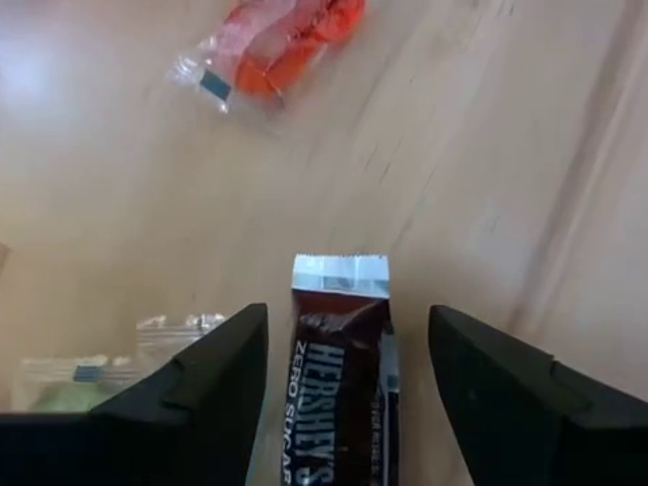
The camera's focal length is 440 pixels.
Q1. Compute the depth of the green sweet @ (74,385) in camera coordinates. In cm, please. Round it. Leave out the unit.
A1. 12

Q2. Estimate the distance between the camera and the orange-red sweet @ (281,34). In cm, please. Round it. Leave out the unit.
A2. 12

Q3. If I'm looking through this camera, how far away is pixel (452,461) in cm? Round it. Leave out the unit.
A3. 11

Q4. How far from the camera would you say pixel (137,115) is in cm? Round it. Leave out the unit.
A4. 13

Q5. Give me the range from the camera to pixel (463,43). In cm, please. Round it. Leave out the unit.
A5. 12

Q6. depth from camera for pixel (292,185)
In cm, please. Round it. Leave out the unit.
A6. 12

